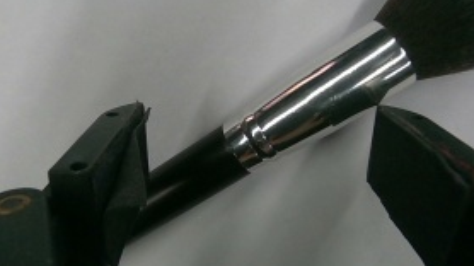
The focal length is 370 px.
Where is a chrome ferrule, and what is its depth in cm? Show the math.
Pixel: (350, 82)
Edge pixels: (234, 154), (400, 46)
Size in pixels = sqrt((400 - 234)**2 + (154 - 46)**2) = 198 px
True size ~ 5.2 cm
Depth = focal length * true size / size in pixels = 370 * 5.2 / 198 = 9.7 cm
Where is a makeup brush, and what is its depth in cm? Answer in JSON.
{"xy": [461, 17], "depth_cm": 9.4}
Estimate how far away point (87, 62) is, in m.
0.125
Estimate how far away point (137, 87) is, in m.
0.123
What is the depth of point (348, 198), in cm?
11.7
